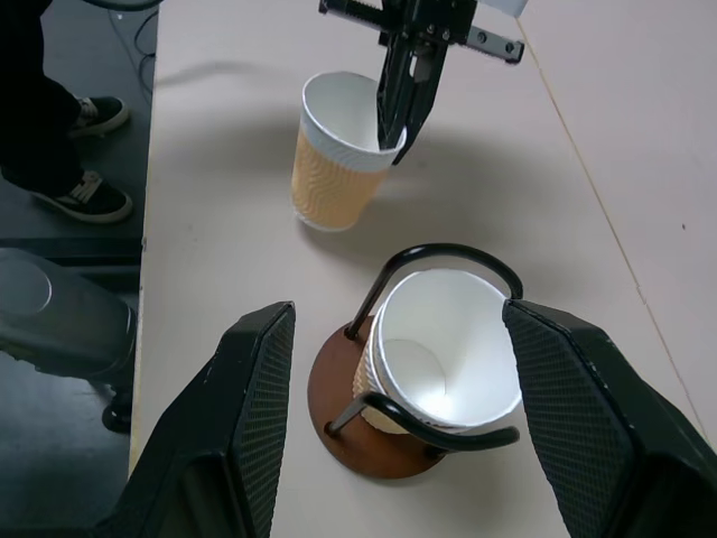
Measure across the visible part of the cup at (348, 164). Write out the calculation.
Real size ≈ 10.7 cm
Edges: (340, 230), (359, 75)
Apparent size = √((359 - 340)² + (230 - 75)²) = 156 px
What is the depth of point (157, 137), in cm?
35.5
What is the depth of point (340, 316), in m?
0.32
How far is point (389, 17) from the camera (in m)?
0.25
